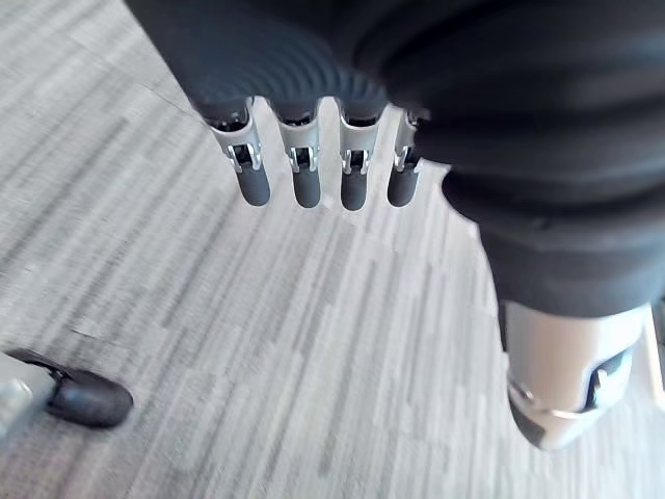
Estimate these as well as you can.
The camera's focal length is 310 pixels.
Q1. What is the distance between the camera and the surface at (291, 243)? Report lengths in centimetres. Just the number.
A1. 75.4

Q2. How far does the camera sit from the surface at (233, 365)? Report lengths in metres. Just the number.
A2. 0.614

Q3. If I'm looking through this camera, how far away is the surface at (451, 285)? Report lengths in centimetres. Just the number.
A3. 107.2

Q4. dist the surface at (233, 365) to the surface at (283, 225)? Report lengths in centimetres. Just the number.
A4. 32.7

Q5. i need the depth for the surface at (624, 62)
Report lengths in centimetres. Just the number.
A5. 3.2

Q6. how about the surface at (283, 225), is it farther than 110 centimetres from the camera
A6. nope

